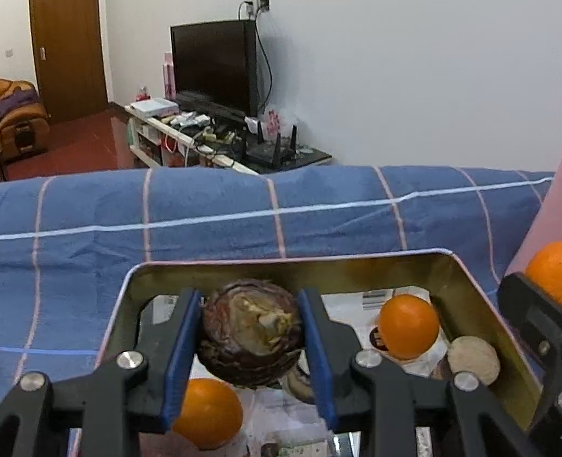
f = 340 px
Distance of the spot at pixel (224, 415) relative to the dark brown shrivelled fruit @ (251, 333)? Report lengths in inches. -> roughly 2.3 in
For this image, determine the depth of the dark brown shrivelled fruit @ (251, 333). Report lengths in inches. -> Maybe 3.8 in.
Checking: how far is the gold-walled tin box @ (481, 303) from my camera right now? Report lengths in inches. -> I'd say 6.3 in.
